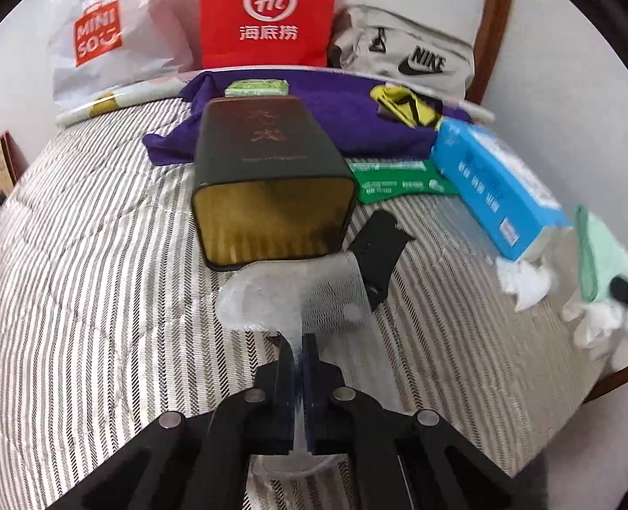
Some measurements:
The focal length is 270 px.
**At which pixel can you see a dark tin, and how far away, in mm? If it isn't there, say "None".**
(267,175), 111 mm

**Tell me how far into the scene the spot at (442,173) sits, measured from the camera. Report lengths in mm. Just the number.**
263

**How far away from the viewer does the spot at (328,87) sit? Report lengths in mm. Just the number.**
358

